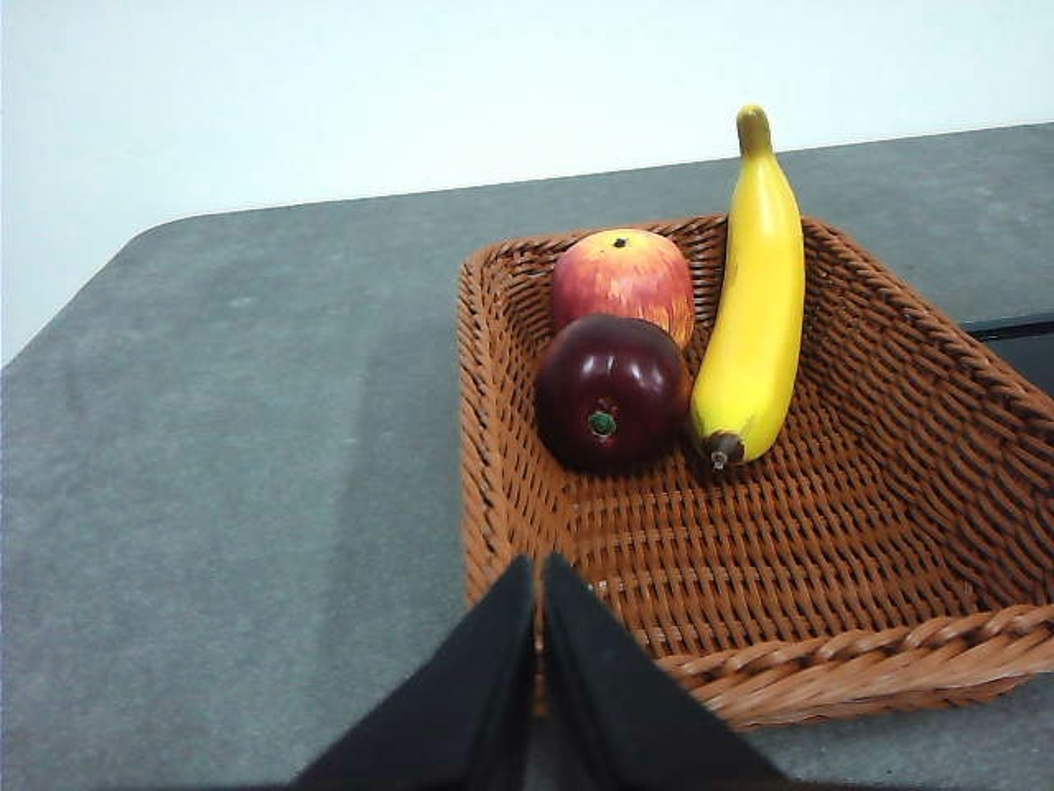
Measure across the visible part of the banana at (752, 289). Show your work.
True size ≈ 3.6 cm
Edges: (723, 285), (802, 298)
Size in the image = √((802 - 723)² + (298 - 285)²) = 80 px
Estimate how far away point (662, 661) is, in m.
0.18
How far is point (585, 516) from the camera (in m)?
0.30
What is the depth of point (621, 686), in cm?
8.2
